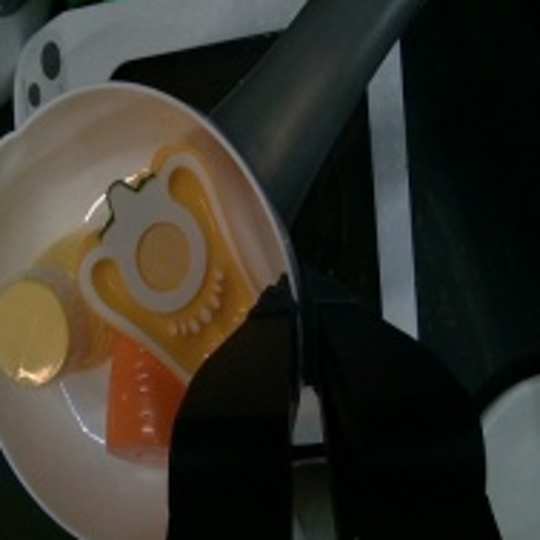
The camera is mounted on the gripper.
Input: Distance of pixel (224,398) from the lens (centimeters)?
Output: 8.2 cm.
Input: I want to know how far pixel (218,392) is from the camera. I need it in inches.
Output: 3.3 in.
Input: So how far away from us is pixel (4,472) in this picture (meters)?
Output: 0.267 m.
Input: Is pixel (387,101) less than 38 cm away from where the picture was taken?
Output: Yes.
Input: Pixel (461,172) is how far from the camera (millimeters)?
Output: 220 mm.
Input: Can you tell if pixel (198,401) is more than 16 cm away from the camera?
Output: No.
